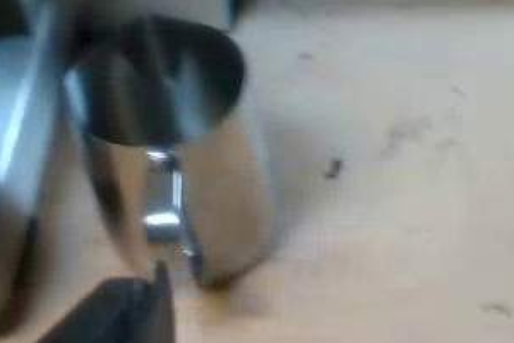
1. What would the shiny metal jug @ [158, 93] measure tip to tip?
4.6 in
2. What's the range from the camera to the shiny metal jug @ [158, 93]?
17.8 in
3. Is the breadth of the shiny metal jug @ [158, 93] smaller than 1.2 in? Return a boolean.
false
